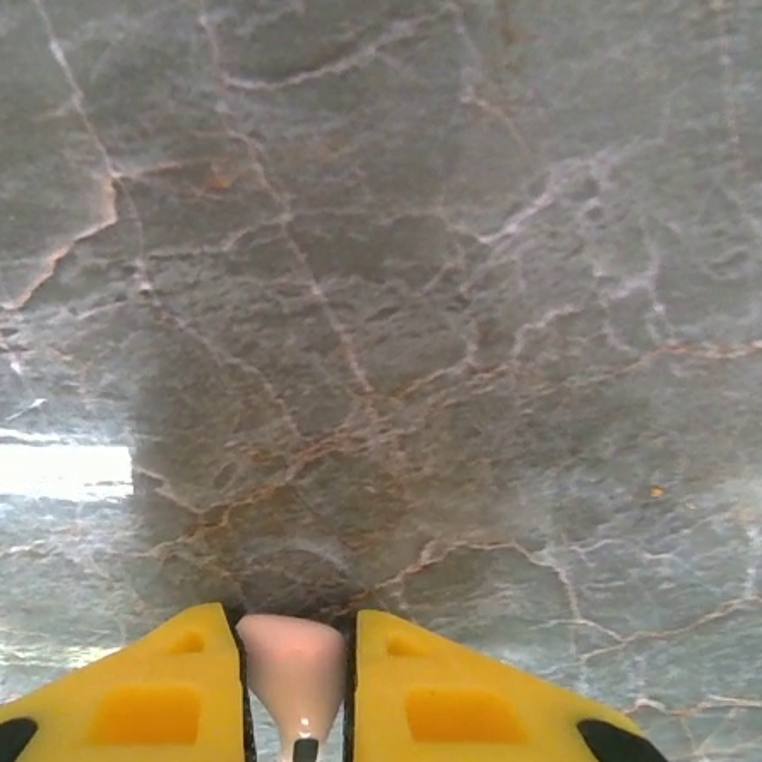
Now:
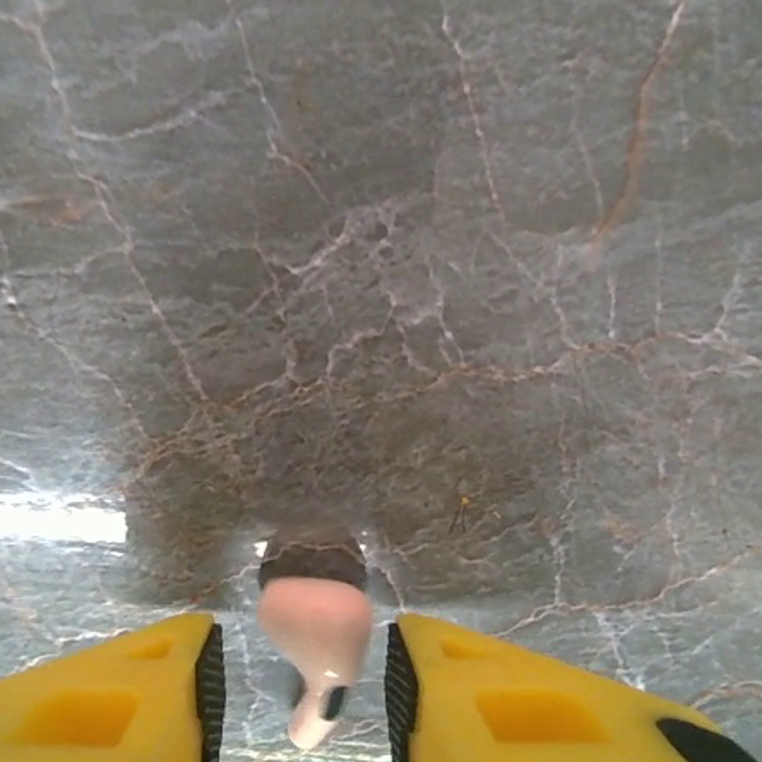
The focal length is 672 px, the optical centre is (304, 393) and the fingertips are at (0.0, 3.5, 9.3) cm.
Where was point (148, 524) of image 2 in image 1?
[297, 530]
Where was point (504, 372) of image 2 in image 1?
[719, 348]
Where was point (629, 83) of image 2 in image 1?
out of view
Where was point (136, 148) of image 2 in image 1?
[300, 96]
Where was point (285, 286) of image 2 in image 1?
[471, 258]
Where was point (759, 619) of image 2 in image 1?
out of view
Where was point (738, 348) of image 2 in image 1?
out of view
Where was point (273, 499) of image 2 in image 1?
[439, 497]
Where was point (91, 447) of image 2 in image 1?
[235, 449]
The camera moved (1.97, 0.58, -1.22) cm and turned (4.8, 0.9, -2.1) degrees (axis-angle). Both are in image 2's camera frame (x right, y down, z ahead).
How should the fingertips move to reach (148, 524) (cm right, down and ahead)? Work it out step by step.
Same point in image 1: (297, 530)
Lens distortion: small
With the camera's turn undone = (297, 530) rotated by (-4.8, -0.9, 2.1) degrees = (280, 589)
Parallax in x = 280 - 148 = 132 px
Pixels from centre = 280 - 304 = -24 px
Depth = (focal length * move right - pixels from centre * move ahead) / parallax = (672 * 1.97 - (-24) * (-1.22)) / 132 = (1323.84 - 29.28) / 132 = 1294.56 / 132 = 9.8 cm
Right of the camera = (x - centre x) * depth / focal length = (148 - 304) * 9.8 / 672 = -2.3 cm
Down from the camera = (y - centre y) * depth / focal length = (524 - 393) * 9.8 / 672 = 1.9 cm
Offset = (right, down, depth) - fingertips = (-2.3, 1.9, 9.8) - (0.0, 3.5, 9.3) = (-2.3, -1.6, 0.5) cm
Between the fingers? maybe
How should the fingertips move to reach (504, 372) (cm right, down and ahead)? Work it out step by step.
Same point in image 1: (719, 348)
Lens distortion: small
With the camera's turn undone = (719, 348) rotated by (-4.8, -0.9, 2.1) degrees = (704, 419)
Parallax in x = 704 - 504 = 200 px
Pixels from centre = 704 - 304 = 400 px
Depth = (focal length * move right - pixels from centre * move ahead) / parallax = (672 * 1.97 - 400 * (-1.22)) / 200 = (1323.84 - (-488)) / 200 = 1811.84 / 200 = 9.1 cm
Right of the camera = (x - centre x) * depth / focal length = (504 - 304) * 9.1 / 672 = 2.7 cm
Down from the camera = (y - centre y) * depth / focal length = (372 - 393) * 9.1 / 672 = -0.3 cm
Offset = (right, down, depth) - fingertips = (2.7, -0.3, 9.1) - (0.0, 3.5, 9.3) = (2.7, -3.8, -0.2) cm
Between the fingers? no
